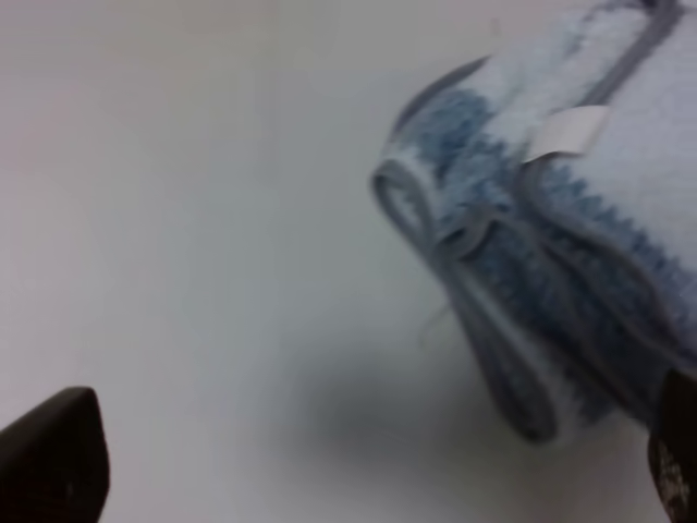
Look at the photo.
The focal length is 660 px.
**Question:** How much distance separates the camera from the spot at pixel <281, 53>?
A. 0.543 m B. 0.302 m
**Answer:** B. 0.302 m

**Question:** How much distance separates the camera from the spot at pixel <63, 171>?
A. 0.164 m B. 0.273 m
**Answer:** B. 0.273 m

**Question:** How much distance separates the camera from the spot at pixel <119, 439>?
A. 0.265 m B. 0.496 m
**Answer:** A. 0.265 m

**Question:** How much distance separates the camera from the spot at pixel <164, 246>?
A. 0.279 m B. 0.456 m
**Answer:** A. 0.279 m

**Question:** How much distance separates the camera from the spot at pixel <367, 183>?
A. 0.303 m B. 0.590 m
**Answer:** A. 0.303 m

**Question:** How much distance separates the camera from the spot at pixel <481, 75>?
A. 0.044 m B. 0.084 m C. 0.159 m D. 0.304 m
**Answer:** D. 0.304 m

